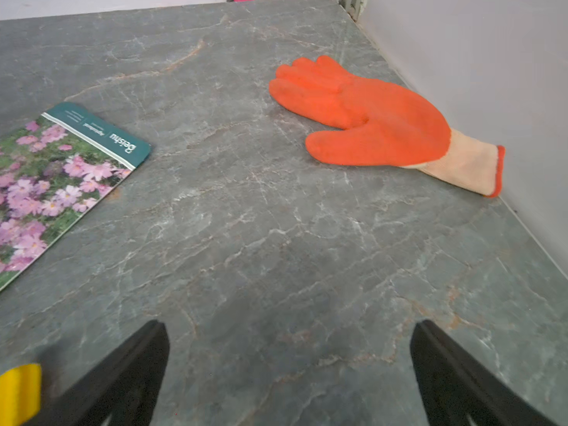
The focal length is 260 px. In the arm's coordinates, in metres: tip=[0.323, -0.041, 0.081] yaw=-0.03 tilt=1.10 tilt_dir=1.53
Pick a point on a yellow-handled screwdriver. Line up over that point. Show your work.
Yellow-handled screwdriver: at (17, 393)
Going straight down, the gripper lands at: (284, 358)
Error right in the image: about -0.129 m
Error up in the image: about -0.017 m
Image right, in the arm's axes = (cos(yaw), sin(yaw)) = (cos(-0.03), sin(-0.03)) = (1.000, -0.030)
Image up, in the arm's axes = (-sin(yaw), cos(yaw)) = (0.030, 1.000)
Move = error right * image right + error up * image up = -0.129 * (1.000, -0.030) + (-0.017) * (0.030, 1.000) = (-0.130, -0.013) m
Target = tip + move = (0.323, -0.041) + (-0.130, -0.013) = (0.193, -0.054) m
Distance to move = sqrt((-0.130)^2 + (-0.013)^2) = 0.131 m
Lined up already (within 0.02 m)? 0.131 >= 0.02, so no
